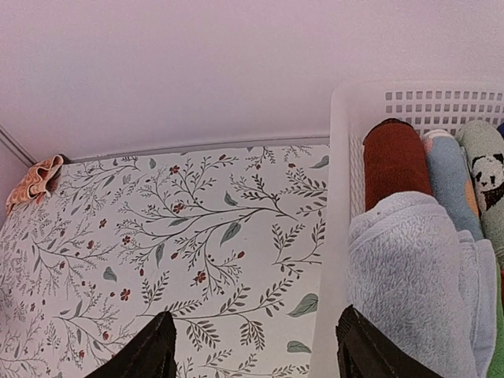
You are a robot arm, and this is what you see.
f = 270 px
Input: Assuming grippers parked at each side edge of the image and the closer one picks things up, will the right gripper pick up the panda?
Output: yes
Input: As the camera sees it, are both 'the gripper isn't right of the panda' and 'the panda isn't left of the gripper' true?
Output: yes
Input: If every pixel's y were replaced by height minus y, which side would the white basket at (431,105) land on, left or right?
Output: right
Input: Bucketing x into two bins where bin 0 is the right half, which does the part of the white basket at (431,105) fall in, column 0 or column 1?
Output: column 0
